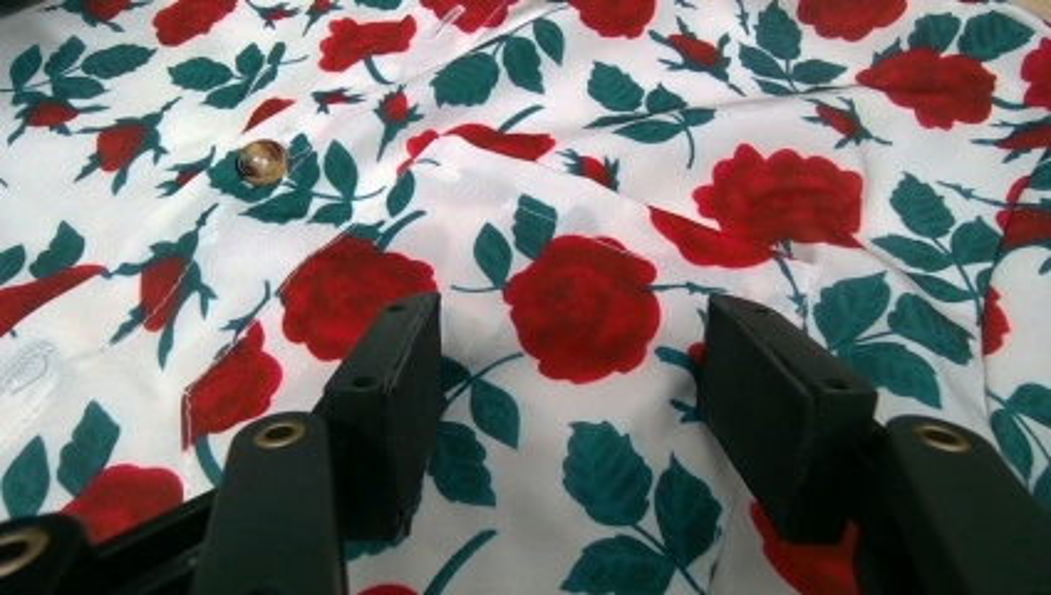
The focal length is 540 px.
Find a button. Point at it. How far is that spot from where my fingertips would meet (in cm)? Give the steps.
Where the fingertips would meet: at (567, 328), depth ~ 11.2 cm
Button: at (261, 159), depth ~ 13.5 cm
Ahead = object depth - fingertip depth = 13.5 - 11.2 = 2.3 cm
Right of the fingertips ~ -7.5 cm
Down from the fingertips ~ -4.1 cm
Distance = sqrt(ahead**2 + right**2 + down**2) = sqrt(2.3**2 + (-7.5)**2 + (-4.1)**2) = 8.9 cm
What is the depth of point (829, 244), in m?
0.13
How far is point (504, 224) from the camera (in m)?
0.13
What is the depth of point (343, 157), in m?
0.14
